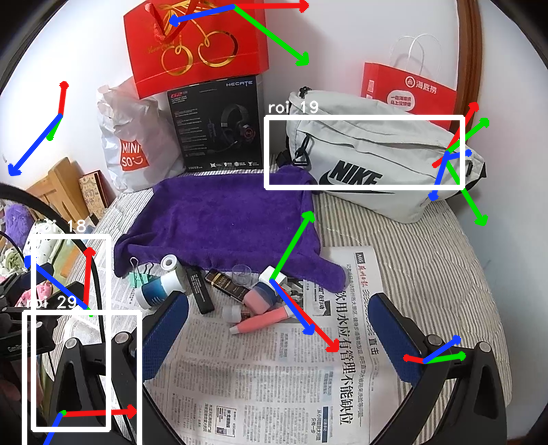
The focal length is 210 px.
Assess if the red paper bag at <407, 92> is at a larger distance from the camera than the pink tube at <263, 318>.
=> Yes
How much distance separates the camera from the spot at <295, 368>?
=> 19.8 centimeters
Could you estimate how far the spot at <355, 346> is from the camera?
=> 21.7 centimeters
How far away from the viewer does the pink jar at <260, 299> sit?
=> 25.5 centimeters
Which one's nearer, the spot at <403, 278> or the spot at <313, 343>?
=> The spot at <313, 343>
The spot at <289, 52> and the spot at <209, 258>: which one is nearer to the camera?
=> The spot at <209, 258>
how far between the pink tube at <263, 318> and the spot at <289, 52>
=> 54.1 centimeters
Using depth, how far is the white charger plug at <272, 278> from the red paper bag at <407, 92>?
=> 46.4 centimeters
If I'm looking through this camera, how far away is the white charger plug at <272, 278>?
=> 26.9 centimeters
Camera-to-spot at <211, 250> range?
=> 29.0 centimeters
